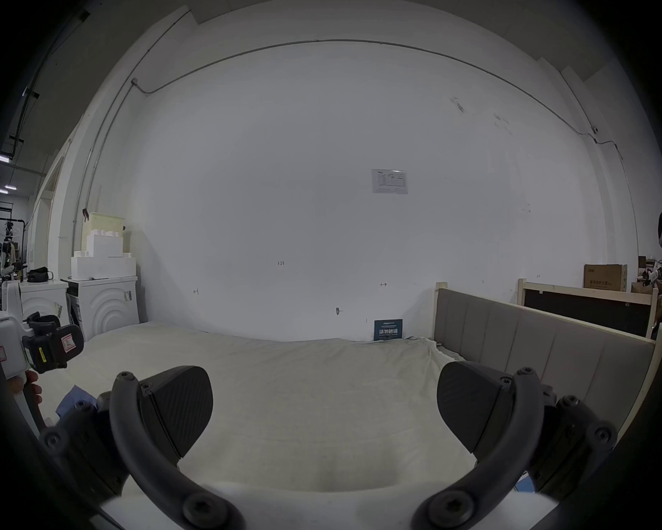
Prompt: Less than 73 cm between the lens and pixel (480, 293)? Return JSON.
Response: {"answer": false}

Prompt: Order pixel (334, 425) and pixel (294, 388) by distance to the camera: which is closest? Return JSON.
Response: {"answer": "pixel (334, 425)"}

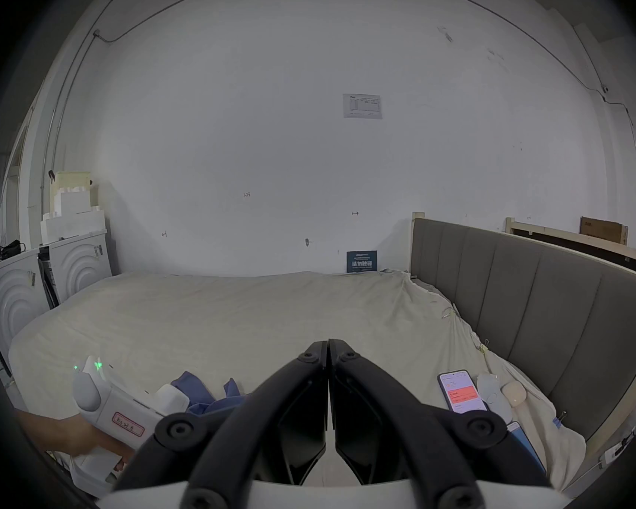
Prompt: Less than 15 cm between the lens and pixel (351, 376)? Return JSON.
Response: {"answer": true}

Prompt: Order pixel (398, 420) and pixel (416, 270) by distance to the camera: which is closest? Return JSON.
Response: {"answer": "pixel (398, 420)"}

